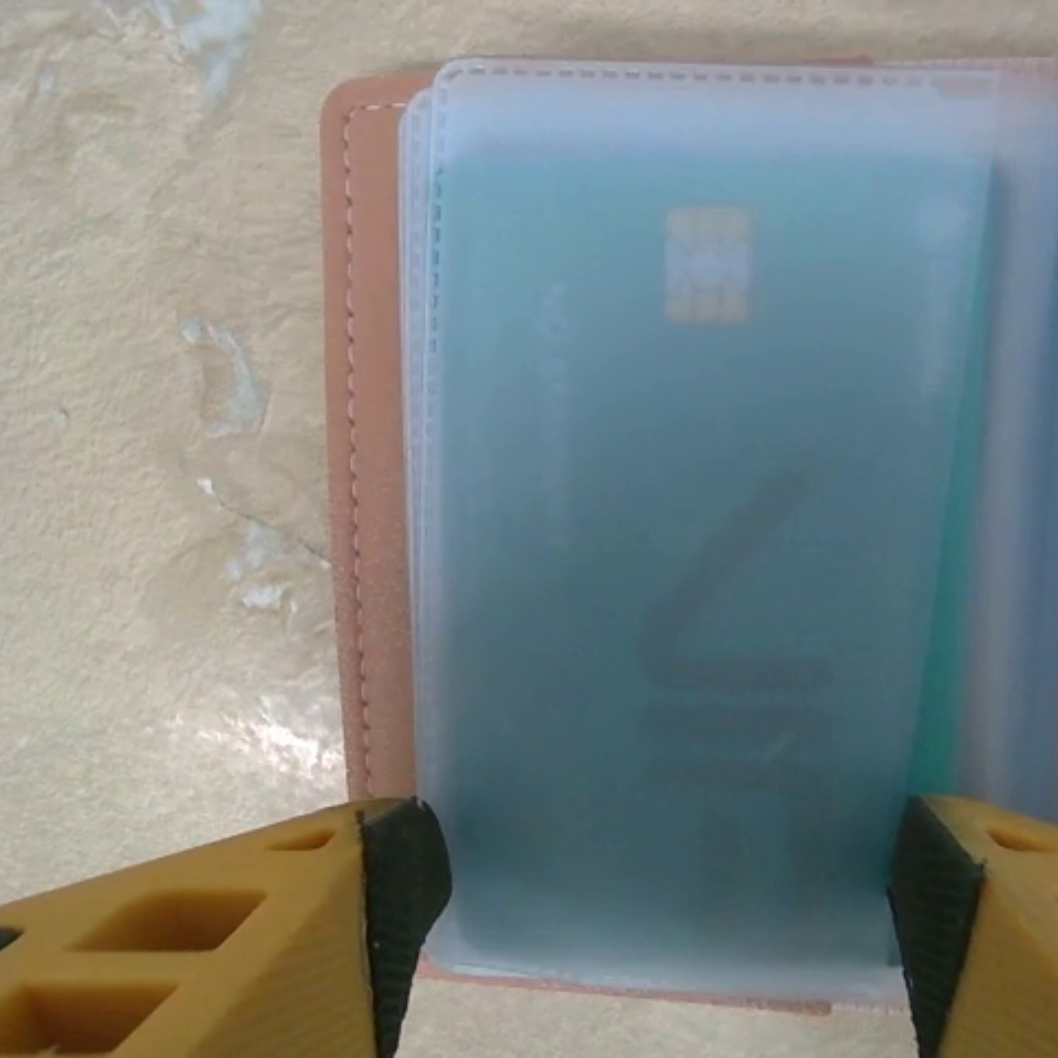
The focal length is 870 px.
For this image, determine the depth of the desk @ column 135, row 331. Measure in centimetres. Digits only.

10.5

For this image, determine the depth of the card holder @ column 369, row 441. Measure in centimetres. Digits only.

10.0

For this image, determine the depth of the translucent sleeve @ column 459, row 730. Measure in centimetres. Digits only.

9.4

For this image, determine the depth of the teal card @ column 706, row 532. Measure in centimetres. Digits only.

8.9

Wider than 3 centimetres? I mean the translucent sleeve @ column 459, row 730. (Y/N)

Y

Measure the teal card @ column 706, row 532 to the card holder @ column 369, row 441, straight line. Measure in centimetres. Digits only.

4.1

